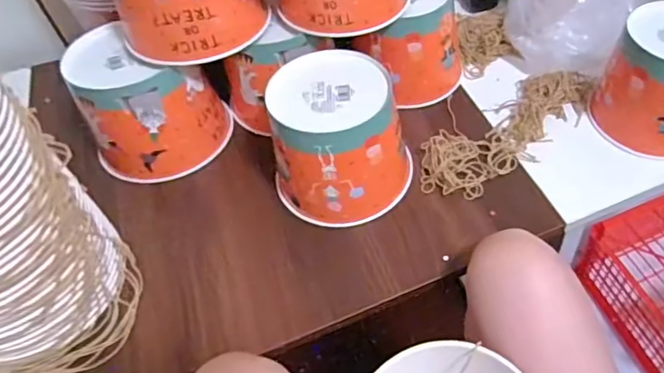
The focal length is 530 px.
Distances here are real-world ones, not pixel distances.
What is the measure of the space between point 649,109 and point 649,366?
1.699ft

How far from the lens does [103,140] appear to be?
0.67 metres

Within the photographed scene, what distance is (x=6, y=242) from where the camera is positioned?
0.49 m

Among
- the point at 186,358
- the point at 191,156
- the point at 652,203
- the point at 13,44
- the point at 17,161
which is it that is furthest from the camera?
the point at 13,44

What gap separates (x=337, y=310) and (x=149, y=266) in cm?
21.1

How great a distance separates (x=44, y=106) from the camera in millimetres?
831

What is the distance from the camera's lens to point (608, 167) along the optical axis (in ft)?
2.12

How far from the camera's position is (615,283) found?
865mm

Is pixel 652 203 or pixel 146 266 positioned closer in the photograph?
pixel 146 266

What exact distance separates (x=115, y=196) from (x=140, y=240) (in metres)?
0.08

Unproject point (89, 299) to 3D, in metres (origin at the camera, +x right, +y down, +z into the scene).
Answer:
(-0.224, 0.105, 0.572)

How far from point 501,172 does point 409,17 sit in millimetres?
220

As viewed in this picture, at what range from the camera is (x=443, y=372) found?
1.659ft

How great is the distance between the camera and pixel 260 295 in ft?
1.90

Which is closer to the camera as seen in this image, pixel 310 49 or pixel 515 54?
pixel 310 49

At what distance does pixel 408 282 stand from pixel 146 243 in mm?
294

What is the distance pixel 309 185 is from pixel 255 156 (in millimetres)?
152

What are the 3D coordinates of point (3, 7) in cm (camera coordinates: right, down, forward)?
(-53.7, -30.5, 99.7)

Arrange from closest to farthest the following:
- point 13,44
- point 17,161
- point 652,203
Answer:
point 17,161 → point 652,203 → point 13,44

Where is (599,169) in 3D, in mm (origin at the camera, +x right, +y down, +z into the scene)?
(358, -21, 656)

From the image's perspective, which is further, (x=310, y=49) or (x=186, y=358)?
(x=310, y=49)

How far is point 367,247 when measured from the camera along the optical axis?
0.59 meters

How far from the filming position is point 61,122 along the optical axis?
821 millimetres
